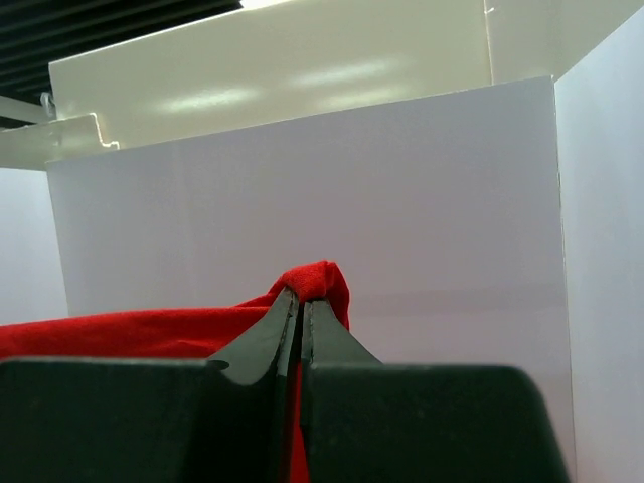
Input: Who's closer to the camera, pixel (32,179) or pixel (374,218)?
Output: pixel (374,218)
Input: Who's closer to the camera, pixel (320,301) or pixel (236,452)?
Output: pixel (236,452)
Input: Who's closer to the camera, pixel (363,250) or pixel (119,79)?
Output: pixel (363,250)
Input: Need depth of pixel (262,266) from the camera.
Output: ~91.3 cm
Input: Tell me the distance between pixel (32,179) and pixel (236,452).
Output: ~120.1 cm
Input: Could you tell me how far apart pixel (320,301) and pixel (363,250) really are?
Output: ~73.4 cm
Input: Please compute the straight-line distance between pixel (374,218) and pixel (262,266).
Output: ~28.2 cm
